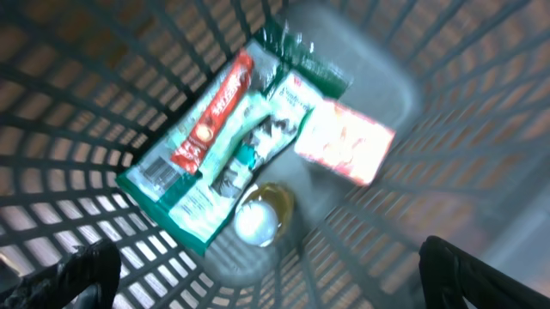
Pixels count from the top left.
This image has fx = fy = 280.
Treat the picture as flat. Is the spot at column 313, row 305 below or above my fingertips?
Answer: below
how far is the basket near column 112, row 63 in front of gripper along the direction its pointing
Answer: 18.6 cm
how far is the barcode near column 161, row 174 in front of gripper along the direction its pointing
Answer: 22.6 cm
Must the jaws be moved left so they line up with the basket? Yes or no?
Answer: yes
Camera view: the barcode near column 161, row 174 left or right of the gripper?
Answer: left
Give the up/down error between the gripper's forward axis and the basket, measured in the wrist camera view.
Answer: up 3.8 cm
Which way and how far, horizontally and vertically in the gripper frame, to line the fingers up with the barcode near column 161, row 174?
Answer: left 14.1 cm, down 10.0 cm
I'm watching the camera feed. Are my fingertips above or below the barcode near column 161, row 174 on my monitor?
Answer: below
